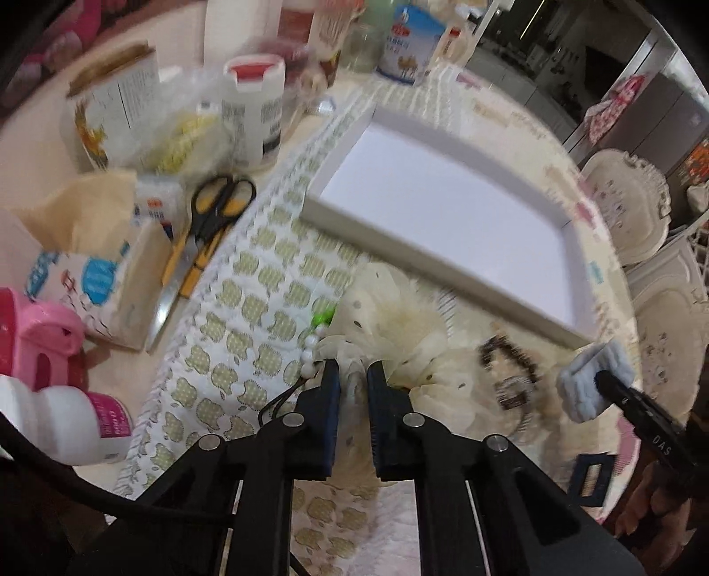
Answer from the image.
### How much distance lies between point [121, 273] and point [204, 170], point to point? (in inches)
5.0 in

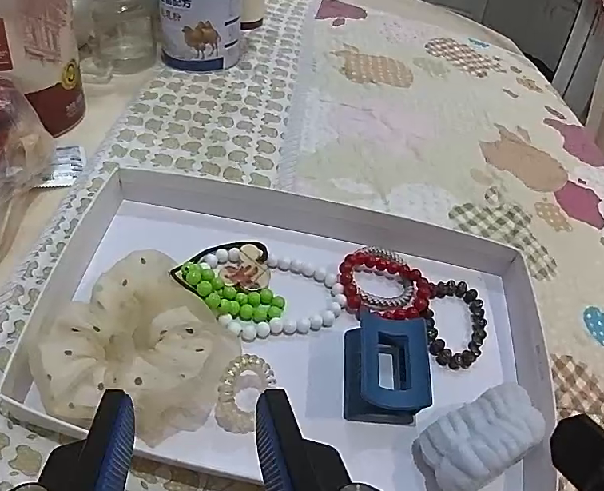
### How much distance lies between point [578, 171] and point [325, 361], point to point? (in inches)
18.1 in

